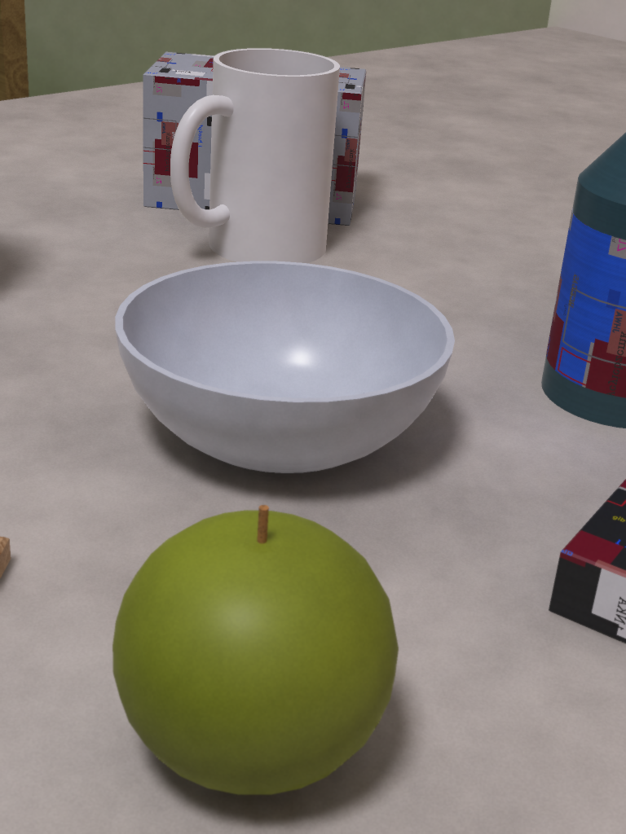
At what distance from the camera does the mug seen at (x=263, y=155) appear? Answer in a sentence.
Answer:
The z-distance from the camera to the mug seen at (x=263, y=155) is 62.8 centimetres.
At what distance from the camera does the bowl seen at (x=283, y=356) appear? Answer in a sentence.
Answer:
The z-distance from the camera to the bowl seen at (x=283, y=356) is 52.5 centimetres.
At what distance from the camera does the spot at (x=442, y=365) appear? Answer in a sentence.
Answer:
The z-distance from the camera to the spot at (x=442, y=365) is 44.2 centimetres.
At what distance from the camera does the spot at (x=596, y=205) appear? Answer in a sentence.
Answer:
The z-distance from the camera to the spot at (x=596, y=205) is 48.6 centimetres.
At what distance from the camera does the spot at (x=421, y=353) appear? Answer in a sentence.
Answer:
The z-distance from the camera to the spot at (x=421, y=353) is 49.1 centimetres.
